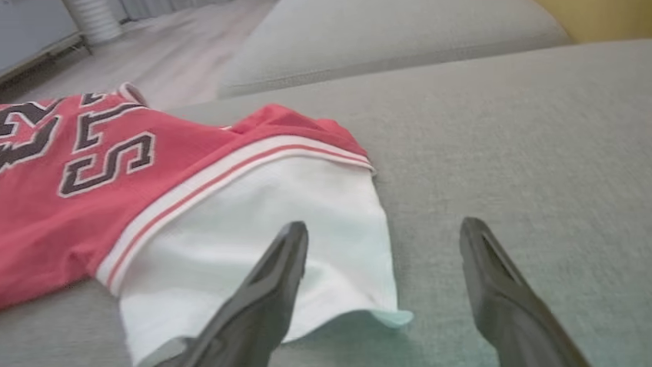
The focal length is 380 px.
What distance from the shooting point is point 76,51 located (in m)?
3.027

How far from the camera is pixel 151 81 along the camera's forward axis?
196.0 centimetres

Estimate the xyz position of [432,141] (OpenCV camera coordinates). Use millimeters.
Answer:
(69, -28, 240)

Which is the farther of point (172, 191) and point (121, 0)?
point (121, 0)

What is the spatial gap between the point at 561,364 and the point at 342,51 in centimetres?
55.0

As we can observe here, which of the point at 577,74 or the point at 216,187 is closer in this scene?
the point at 216,187

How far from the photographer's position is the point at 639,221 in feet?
0.507

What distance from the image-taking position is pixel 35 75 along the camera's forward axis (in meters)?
2.716

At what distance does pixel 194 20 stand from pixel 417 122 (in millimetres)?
3248

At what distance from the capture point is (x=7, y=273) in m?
0.207

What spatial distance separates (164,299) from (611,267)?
7.64 inches

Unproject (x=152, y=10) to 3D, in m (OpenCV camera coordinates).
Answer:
(-1.541, -1.553, 3.699)

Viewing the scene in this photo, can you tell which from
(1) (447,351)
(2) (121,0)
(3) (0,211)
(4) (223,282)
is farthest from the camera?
(2) (121,0)

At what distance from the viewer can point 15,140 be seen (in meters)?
0.273

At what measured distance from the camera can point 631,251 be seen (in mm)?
145

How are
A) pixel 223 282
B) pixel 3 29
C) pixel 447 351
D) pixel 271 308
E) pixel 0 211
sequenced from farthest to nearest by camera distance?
1. pixel 3 29
2. pixel 0 211
3. pixel 223 282
4. pixel 447 351
5. pixel 271 308

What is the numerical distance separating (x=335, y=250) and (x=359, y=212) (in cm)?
2.1

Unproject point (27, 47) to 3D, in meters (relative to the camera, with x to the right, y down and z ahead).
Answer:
(-1.666, -0.762, 2.354)

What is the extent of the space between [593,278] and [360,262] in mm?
97

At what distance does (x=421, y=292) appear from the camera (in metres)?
0.156

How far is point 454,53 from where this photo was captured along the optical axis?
516 millimetres

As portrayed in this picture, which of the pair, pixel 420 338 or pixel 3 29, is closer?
pixel 420 338

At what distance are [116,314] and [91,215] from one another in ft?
0.186
